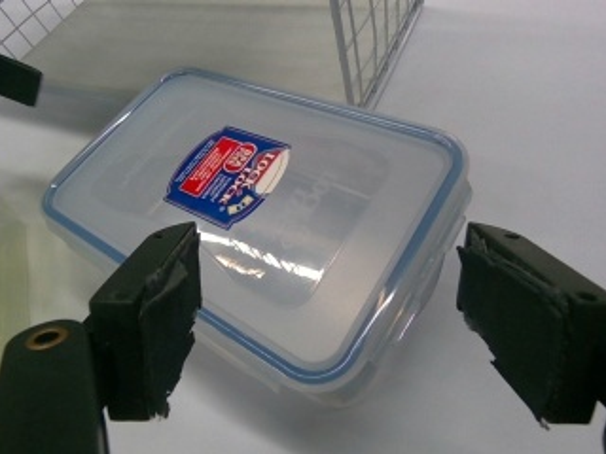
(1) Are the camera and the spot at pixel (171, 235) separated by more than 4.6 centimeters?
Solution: yep
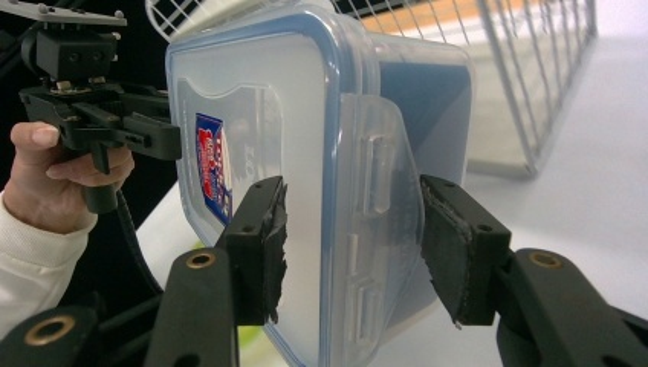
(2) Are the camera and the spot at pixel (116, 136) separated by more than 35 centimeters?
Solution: nope
